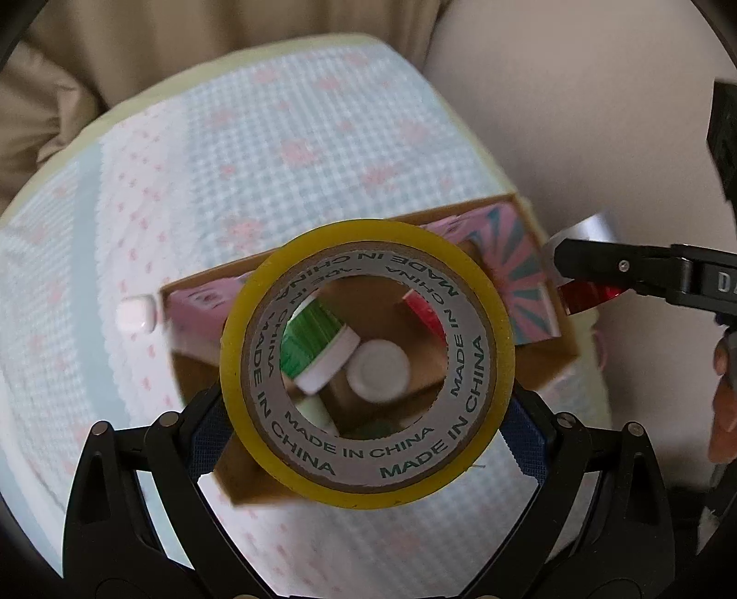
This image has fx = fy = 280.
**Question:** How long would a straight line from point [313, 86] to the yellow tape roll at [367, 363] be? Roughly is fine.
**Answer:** 16 inches

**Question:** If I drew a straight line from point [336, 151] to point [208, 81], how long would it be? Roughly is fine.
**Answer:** 12 inches

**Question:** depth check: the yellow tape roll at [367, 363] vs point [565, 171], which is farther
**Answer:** Point [565, 171]

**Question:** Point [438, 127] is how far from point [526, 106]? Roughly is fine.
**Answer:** 9 inches

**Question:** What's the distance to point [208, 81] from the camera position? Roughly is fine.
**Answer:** 13 inches

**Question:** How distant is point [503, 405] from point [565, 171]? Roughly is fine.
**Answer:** 21 inches

